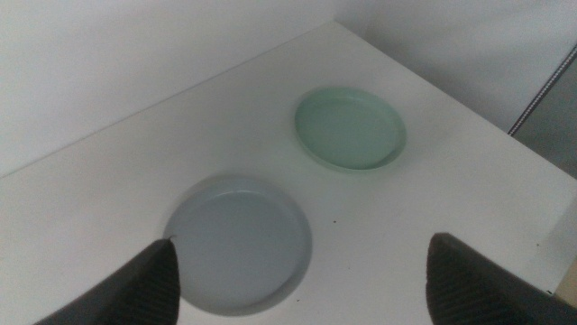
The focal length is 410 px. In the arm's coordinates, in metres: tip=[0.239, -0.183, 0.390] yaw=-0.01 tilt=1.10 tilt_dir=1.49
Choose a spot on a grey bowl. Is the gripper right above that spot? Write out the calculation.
Grey bowl: at (239, 244)
Spot straight below the gripper: below the picture
Gap right in the picture ≈ -0.027 m
Gap up in the picture ≈ 0.212 m
Picture right, in the arm's axes = (cos(yaw), sin(yaw)) = (cos(-0.01), sin(-0.01)) = (1.000, -0.010)
Picture up, in the arm's axes = (-sin(yaw), cos(yaw)) = (0.010, 1.000)
Move = gap right × picture right + gap up × picture up = -0.027 × (1.000, -0.010) + 0.212 × (0.010, 1.000) = (-0.025, 0.212) m
Target = tip + move = (0.239, -0.183) + (-0.025, 0.212) = (0.214, 0.029) m
Distance to move = √((-0.025)² + 0.212²) = 0.213 m
Lined up (within 0.02 m)? 0.213 ≥ 0.02, so no
